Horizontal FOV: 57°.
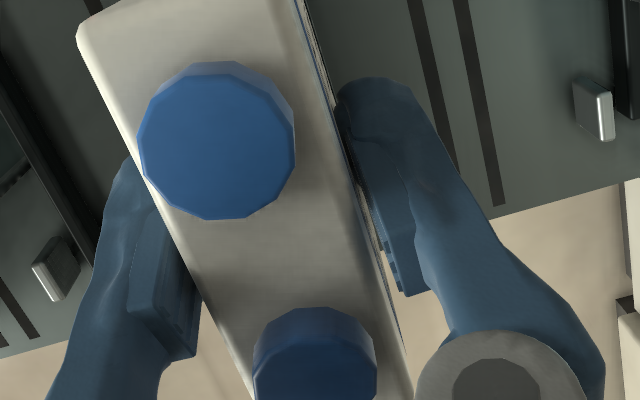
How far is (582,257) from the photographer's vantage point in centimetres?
142.1

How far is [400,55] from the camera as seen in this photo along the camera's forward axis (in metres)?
0.332

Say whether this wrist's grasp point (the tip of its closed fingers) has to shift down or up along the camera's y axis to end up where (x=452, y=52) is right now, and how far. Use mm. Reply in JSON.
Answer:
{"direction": "up", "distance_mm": 75}

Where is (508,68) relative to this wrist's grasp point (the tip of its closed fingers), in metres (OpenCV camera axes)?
(0.119, -0.067, 0.216)

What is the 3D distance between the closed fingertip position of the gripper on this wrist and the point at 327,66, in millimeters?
222

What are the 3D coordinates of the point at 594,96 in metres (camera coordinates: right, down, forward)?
(0.148, -0.056, 0.316)

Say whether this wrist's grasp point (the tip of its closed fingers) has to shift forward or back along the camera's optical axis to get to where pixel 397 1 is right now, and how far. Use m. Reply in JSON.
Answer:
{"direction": "forward", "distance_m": 0.197}

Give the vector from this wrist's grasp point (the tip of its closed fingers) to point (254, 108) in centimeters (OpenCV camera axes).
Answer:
(0.2, -0.3, -4.6)

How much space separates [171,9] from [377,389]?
2.95 inches

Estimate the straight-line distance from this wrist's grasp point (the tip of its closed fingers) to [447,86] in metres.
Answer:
0.242

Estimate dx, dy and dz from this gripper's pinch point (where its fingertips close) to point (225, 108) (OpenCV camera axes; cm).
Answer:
(-0.2, -0.3, -4.6)

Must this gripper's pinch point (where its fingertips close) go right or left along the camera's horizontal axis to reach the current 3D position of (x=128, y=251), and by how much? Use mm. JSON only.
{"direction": "left", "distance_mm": 23}

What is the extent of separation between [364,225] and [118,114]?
0.161ft

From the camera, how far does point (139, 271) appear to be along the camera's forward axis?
9.6 centimetres

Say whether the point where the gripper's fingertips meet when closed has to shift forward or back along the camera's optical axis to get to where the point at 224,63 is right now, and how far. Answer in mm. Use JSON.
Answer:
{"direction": "back", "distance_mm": 43}

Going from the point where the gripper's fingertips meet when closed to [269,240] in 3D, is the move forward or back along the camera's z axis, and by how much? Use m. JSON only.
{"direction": "back", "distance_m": 0.028}

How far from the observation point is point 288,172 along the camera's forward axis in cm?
8.0

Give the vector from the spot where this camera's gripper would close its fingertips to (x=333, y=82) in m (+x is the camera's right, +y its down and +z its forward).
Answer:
(0.018, -0.059, 0.215)

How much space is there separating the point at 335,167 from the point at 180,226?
0.086 ft

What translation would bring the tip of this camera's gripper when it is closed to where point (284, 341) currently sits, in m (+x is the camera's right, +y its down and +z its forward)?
(0.004, 0.031, -0.028)
